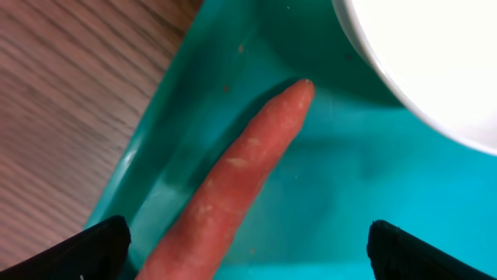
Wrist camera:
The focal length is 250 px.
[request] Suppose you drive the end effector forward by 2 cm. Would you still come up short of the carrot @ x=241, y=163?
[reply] no
